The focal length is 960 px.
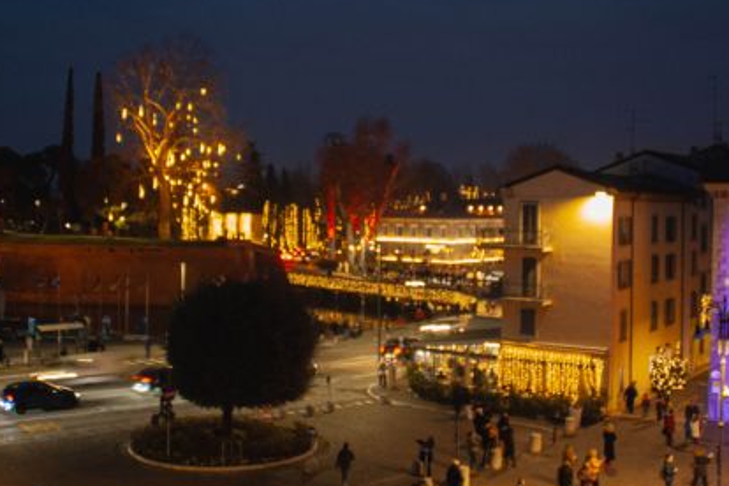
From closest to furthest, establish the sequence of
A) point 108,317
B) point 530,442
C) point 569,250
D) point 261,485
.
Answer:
point 261,485 → point 530,442 → point 569,250 → point 108,317

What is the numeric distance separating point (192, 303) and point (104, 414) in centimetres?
763

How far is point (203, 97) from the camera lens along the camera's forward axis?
6190 cm

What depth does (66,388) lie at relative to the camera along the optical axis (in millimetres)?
38525

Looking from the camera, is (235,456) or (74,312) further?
(74,312)

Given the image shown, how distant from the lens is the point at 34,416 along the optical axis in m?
34.8

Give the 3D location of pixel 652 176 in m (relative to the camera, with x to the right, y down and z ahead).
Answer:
(14.66, -3.37, 49.03)

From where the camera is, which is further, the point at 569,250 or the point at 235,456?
the point at 569,250

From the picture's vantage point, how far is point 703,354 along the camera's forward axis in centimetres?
5163

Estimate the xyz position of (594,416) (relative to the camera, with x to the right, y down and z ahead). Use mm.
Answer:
(8755, 6605, 36953)

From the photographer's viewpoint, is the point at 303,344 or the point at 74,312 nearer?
the point at 303,344

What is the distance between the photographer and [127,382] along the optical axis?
138 ft

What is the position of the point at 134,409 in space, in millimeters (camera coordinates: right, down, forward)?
(-8797, 6365, 36649)

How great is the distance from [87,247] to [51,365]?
1848 centimetres

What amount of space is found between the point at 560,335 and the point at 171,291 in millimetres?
31504

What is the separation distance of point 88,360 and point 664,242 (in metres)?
28.5

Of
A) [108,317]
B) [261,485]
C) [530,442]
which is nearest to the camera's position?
[261,485]

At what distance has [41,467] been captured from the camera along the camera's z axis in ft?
91.4

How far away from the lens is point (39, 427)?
1306 inches

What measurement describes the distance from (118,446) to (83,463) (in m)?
2.37

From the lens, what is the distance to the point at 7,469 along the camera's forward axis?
27.6 metres

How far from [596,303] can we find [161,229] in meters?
35.3

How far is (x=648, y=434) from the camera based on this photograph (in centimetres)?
3477
